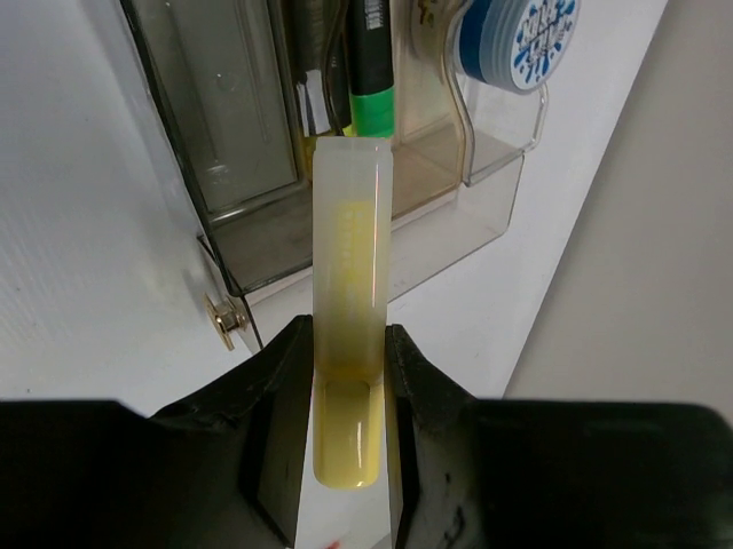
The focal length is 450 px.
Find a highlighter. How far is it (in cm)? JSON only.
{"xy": [352, 166], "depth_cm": 12.8}
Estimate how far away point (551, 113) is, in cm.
42.6
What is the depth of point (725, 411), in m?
0.56
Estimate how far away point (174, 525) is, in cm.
5.2
